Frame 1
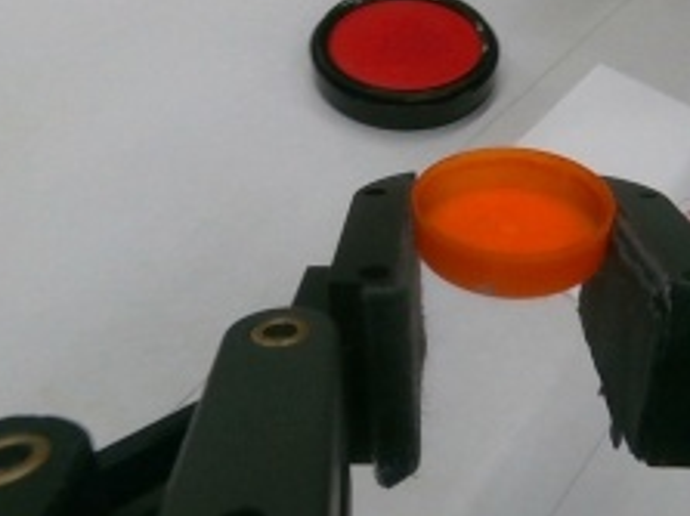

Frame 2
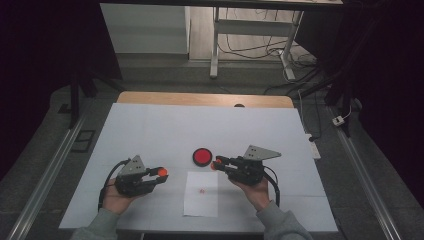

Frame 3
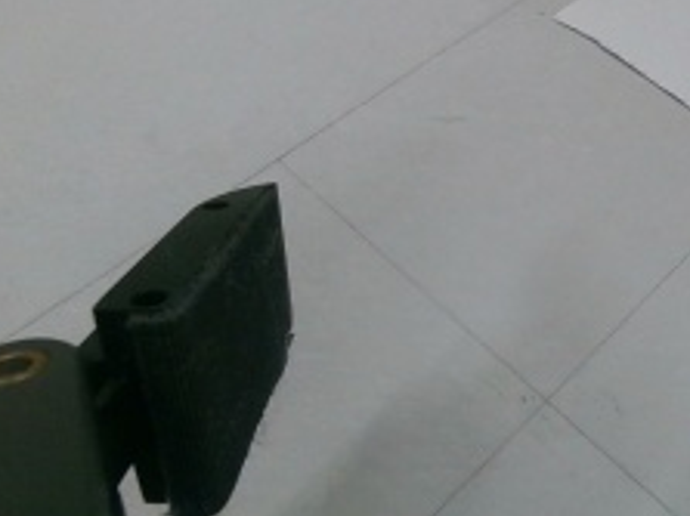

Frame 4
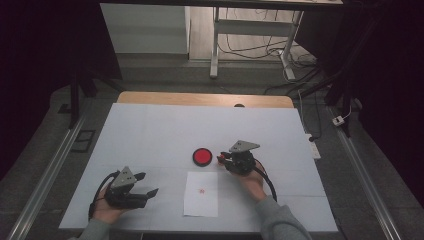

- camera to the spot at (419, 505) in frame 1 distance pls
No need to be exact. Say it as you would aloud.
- six inches
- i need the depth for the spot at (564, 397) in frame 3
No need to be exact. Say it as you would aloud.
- five inches
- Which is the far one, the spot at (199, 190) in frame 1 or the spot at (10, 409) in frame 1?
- the spot at (199, 190) in frame 1
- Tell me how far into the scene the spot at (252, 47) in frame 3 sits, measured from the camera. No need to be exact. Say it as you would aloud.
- eight inches
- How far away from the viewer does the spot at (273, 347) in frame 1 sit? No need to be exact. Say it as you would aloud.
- three inches
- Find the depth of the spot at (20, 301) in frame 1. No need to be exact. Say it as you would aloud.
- eight inches
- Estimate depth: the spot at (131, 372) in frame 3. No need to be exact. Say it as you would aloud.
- three inches
